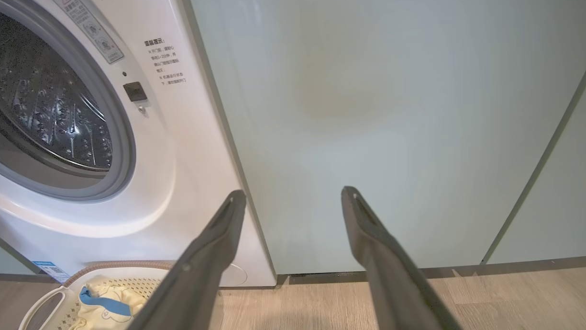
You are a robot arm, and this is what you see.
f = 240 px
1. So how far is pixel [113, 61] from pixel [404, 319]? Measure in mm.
355 millimetres
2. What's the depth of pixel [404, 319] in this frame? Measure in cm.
5.8 centimetres
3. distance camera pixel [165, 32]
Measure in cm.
23.0 centimetres
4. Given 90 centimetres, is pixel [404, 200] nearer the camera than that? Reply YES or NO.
YES
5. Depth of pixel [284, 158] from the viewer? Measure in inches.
12.5 inches
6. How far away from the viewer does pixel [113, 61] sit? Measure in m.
0.266 metres
